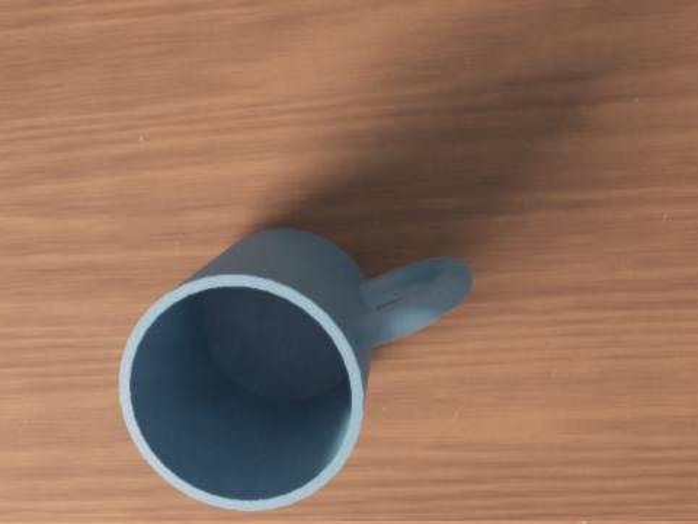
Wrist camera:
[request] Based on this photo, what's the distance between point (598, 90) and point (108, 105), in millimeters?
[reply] 174 mm
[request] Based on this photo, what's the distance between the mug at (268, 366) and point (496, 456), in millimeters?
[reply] 93 mm
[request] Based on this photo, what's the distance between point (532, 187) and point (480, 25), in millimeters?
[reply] 58 mm
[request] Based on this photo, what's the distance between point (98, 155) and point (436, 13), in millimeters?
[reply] 133 mm
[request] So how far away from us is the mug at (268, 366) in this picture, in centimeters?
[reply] 27.9 cm
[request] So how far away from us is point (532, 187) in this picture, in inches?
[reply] 10.3 in
